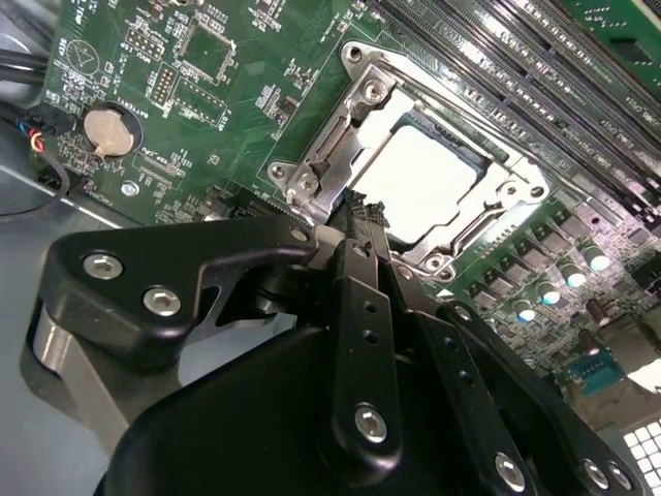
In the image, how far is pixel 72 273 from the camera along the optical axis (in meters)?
0.066

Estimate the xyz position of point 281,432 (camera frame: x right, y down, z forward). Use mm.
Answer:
(-7, 29, 62)

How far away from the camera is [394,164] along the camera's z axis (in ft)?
0.527

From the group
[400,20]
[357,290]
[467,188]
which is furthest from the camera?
[467,188]

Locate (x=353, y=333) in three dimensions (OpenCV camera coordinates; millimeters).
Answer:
(5, 17, 81)

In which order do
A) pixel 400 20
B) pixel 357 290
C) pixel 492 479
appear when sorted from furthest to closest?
1. pixel 400 20
2. pixel 357 290
3. pixel 492 479

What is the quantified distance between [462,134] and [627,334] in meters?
0.138

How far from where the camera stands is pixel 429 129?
0.156 m

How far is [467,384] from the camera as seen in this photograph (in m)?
0.081

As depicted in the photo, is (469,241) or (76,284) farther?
(469,241)

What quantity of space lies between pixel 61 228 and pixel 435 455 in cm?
17.4

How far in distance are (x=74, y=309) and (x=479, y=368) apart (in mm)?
90

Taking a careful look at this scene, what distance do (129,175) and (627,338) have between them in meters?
0.249

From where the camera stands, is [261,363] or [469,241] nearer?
[261,363]

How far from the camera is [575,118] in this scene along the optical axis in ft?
0.497

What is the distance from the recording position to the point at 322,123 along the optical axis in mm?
161

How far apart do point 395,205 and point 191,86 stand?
9.3cm

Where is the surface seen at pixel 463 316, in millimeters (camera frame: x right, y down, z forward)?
(38, 20, 116)

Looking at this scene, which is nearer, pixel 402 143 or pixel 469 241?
pixel 402 143

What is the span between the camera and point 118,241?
7.7cm

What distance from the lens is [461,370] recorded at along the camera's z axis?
0.278ft

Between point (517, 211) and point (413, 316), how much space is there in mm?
103

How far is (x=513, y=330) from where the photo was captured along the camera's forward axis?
21.8cm
